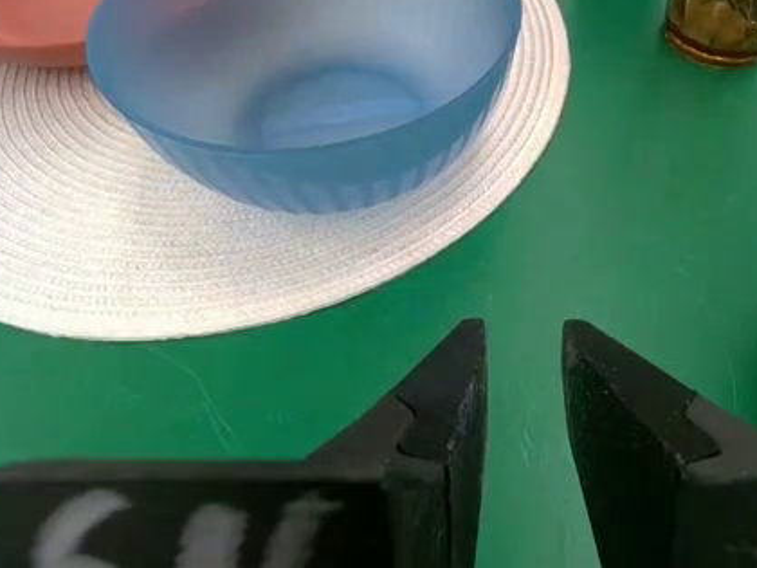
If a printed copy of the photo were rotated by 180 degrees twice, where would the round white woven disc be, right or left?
left
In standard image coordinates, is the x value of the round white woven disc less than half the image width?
yes
